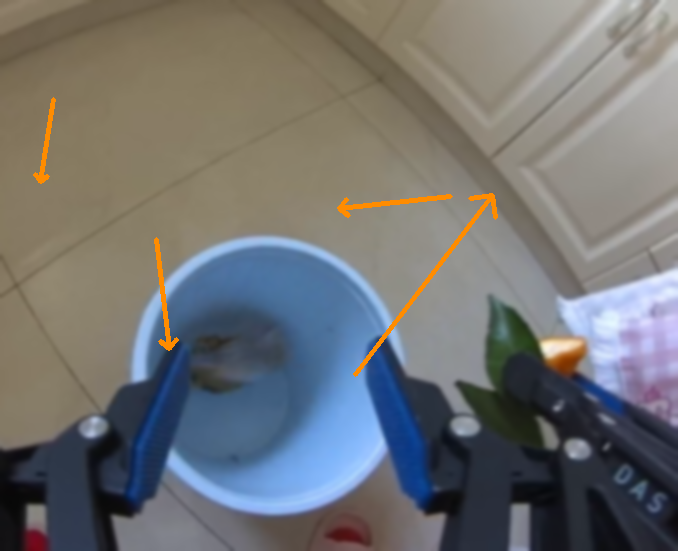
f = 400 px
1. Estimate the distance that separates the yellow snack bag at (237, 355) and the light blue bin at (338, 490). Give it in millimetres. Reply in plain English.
Roughly 252 millimetres.
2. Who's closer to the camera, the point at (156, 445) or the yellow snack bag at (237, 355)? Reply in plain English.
I'd say the point at (156, 445).
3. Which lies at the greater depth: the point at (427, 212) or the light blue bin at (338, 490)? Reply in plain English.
the point at (427, 212)
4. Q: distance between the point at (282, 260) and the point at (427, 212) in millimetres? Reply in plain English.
551 millimetres or so.
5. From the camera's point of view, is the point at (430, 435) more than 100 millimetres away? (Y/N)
N
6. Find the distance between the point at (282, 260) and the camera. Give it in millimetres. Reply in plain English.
It's roughly 384 millimetres from the lens.
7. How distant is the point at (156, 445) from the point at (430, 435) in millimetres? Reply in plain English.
Somewhere around 62 millimetres.
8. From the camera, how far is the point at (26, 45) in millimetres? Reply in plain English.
The point at (26, 45) sits about 532 millimetres away.
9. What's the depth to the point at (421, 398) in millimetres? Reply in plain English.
96 millimetres from the camera.
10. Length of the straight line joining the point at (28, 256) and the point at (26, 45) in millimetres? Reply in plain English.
It's about 489 millimetres.
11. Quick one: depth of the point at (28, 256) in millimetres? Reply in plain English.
Estimated at 463 millimetres.
